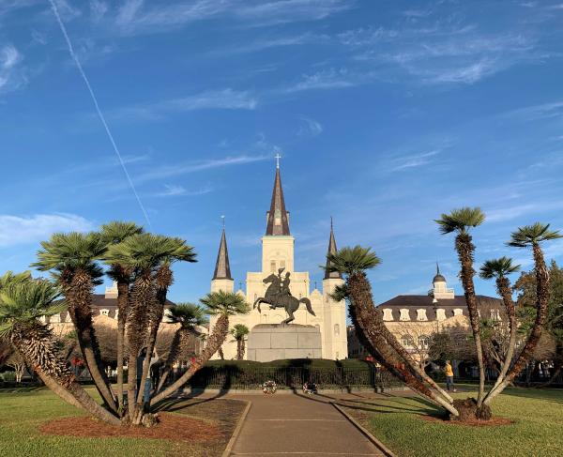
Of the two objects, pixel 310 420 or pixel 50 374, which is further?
pixel 310 420

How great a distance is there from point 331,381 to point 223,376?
237 inches

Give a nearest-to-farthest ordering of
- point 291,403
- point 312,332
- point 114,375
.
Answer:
point 291,403 → point 312,332 → point 114,375

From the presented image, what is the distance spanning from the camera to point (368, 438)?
11.7 meters

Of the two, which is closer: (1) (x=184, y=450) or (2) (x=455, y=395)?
(1) (x=184, y=450)

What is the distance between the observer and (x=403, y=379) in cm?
1317

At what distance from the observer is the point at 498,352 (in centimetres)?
3716

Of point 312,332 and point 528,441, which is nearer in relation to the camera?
point 528,441

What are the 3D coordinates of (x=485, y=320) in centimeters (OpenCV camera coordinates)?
(1447, 652, 3206)

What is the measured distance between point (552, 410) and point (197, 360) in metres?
13.3

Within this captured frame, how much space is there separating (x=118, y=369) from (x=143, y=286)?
9.77ft

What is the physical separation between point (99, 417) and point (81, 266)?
3930mm

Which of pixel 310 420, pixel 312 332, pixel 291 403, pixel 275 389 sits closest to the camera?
pixel 310 420

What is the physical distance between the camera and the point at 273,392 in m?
23.5

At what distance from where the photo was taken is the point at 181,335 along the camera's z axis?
15.6 meters

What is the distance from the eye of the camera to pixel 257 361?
89.9 ft

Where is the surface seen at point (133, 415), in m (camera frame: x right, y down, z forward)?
(-3.94, 4.98, 12.05)

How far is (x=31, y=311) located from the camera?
32.0ft

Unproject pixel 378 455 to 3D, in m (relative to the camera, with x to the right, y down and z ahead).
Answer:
(2.14, 5.00, 9.95)

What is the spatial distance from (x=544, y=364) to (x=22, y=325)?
6172 centimetres

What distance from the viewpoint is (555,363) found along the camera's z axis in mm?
40438

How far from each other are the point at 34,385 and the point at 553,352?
4387cm

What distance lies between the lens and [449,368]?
25.6 meters
